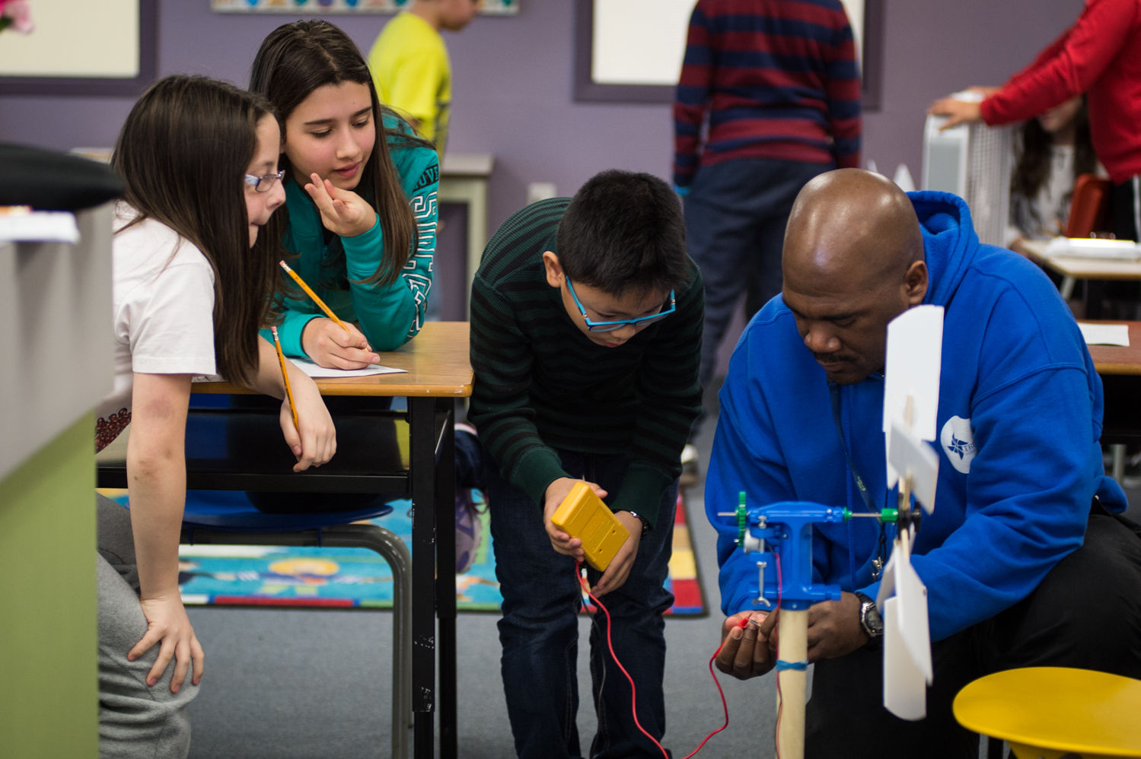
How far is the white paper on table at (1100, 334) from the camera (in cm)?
413.6
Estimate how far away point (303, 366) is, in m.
3.686
